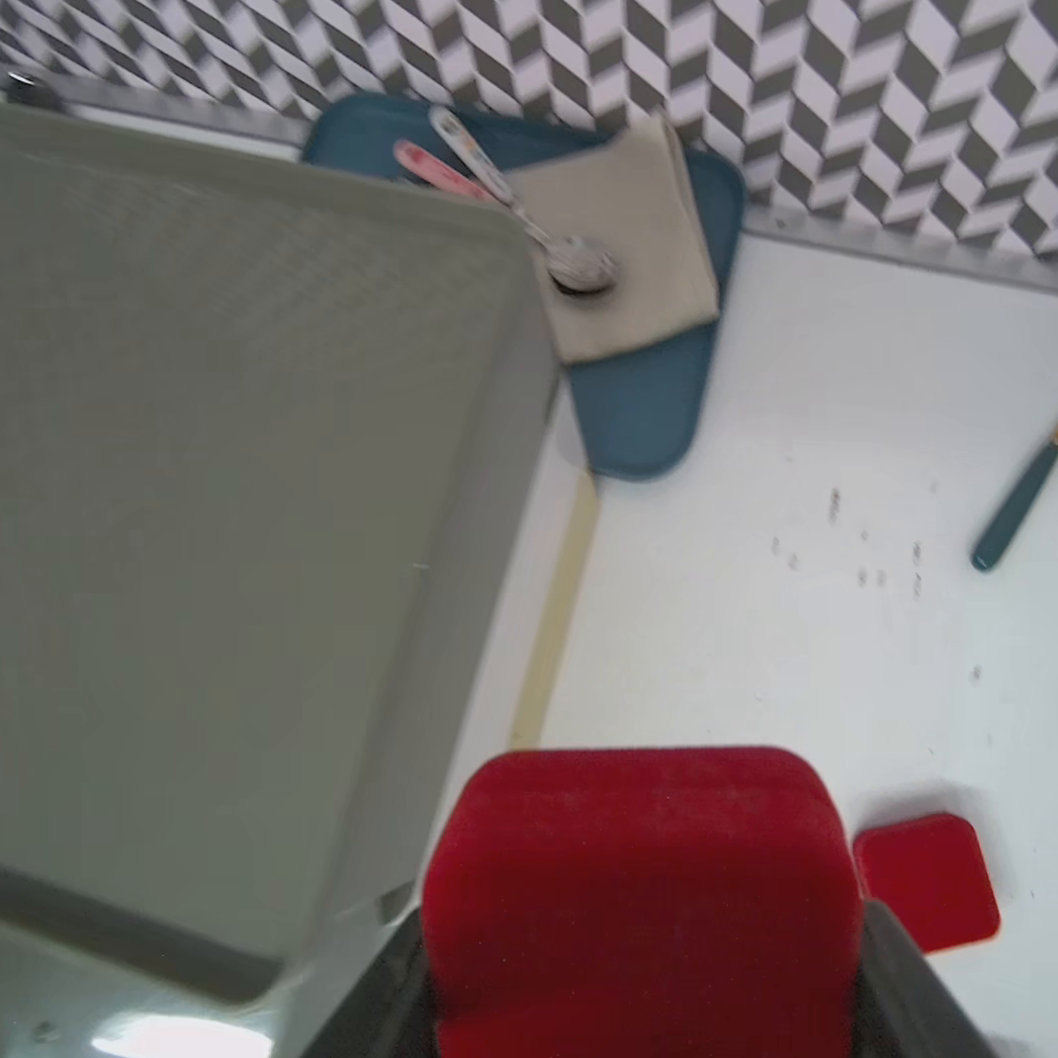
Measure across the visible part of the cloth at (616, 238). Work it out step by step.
Actual size ≈ 12.7 cm
Edges: (591, 150), (646, 345)
Apparent size = √((646 - 591)² + (345 - 150)²) = 203 px
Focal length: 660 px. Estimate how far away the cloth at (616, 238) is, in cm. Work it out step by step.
Depth = focal length · actual size / apparent size = 660 · 12.7 / 203 = 41.3 cm
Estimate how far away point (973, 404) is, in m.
0.41
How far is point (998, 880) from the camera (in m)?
0.34
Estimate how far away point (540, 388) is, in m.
0.22
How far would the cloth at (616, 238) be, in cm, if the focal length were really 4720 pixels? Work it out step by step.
Depth = focal length · actual size / apparent size = 4720 · 12.7 / 203 = 295.3 cm
